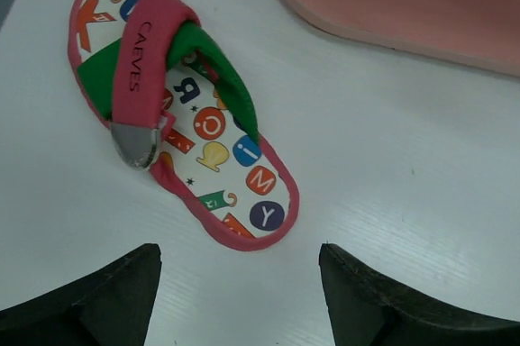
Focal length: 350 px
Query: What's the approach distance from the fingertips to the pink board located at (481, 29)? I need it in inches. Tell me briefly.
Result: Still 8.7 inches.
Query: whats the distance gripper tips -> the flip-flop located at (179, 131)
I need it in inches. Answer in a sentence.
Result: Distance is 6.4 inches.
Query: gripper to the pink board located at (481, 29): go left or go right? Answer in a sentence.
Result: That's right.
